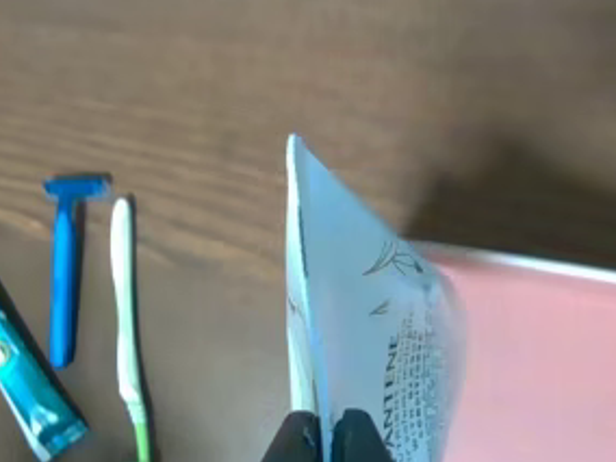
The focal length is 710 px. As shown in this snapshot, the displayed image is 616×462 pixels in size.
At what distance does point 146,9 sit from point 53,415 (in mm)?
257

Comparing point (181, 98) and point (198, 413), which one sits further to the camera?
point (181, 98)

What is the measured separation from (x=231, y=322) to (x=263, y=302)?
0.88 inches

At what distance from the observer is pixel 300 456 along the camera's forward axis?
0.257ft

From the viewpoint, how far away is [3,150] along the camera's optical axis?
464 mm

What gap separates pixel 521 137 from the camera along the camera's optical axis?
1.255ft

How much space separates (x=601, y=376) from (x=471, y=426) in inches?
2.76

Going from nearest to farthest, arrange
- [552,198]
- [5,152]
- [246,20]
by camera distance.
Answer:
[552,198]
[246,20]
[5,152]

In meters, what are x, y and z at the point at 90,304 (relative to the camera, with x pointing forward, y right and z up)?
(0.431, -0.132, -0.045)

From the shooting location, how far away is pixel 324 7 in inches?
16.64

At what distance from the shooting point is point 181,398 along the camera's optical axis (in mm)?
408

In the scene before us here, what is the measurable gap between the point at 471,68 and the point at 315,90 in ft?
0.30

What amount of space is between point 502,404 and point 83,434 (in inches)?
9.42

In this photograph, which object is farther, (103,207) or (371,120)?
(103,207)

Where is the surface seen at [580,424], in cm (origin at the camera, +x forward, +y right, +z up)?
(35.2, 13.7, -9.7)

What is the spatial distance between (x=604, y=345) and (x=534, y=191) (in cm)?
8.7

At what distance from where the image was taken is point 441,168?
39.1 cm

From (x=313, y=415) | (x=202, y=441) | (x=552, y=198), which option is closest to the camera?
(x=313, y=415)

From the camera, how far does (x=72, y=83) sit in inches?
18.05

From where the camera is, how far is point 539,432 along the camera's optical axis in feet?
1.17

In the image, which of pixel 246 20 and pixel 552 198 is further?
pixel 246 20

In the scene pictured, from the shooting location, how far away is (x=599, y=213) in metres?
0.37

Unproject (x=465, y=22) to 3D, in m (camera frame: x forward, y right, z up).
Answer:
(0.400, 0.091, 0.120)
